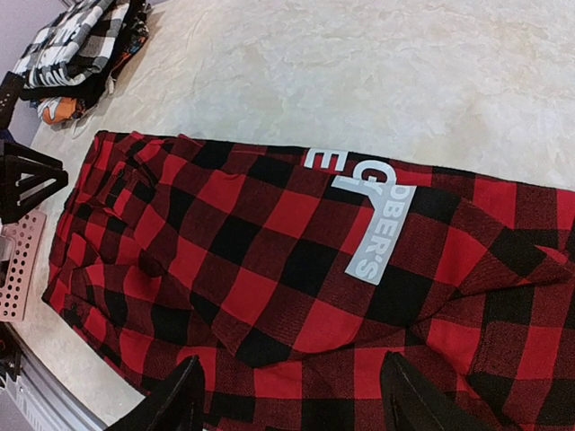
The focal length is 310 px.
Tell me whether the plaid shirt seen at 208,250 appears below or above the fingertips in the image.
above
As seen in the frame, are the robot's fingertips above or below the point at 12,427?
above
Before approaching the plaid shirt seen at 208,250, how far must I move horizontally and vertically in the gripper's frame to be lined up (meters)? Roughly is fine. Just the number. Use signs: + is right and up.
-0.07, -0.05
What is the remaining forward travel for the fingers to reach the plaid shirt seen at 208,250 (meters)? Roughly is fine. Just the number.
0.16
